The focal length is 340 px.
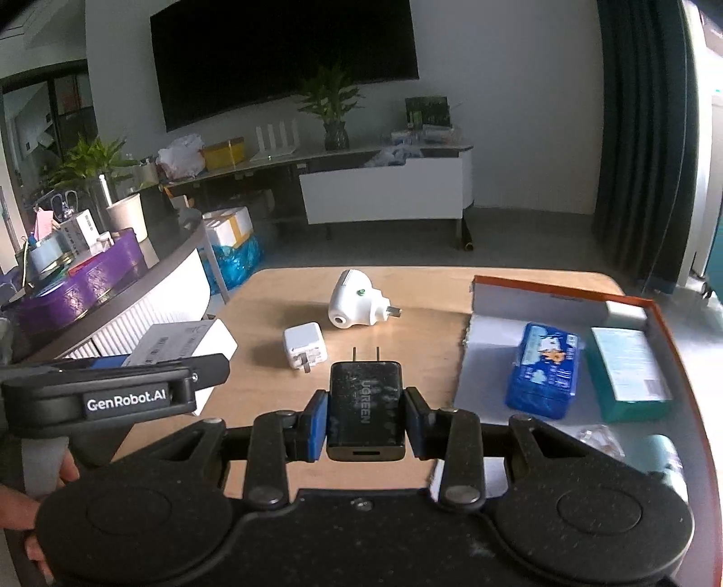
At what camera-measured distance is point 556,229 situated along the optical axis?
1.34m

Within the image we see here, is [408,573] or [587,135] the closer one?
[408,573]

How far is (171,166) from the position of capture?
1.21m

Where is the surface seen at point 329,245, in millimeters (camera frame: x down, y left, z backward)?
(-316, 151, -1426)

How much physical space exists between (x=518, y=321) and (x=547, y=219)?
1.33 metres

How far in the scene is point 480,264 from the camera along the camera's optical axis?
115.8 centimetres

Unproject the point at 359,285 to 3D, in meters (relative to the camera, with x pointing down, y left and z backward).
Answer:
(-0.036, 0.005, -0.353)

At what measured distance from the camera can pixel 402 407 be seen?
0.12 meters

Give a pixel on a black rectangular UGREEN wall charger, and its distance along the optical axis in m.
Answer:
[366,411], 0.120 m

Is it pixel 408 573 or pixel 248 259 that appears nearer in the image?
pixel 408 573

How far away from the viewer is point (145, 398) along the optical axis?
11.1 cm

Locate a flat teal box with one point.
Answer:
(628, 366)

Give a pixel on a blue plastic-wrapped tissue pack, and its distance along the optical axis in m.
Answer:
(545, 366), 0.241 m

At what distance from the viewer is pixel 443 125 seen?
1.20 metres

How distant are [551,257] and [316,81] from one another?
1130 mm

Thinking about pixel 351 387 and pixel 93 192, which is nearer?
pixel 351 387

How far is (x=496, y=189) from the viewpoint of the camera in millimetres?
1388

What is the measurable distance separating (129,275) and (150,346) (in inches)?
15.88

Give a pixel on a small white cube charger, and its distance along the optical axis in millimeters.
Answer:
[305, 346], 319 millimeters

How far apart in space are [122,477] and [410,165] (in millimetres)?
1126

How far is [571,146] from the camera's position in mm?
1143
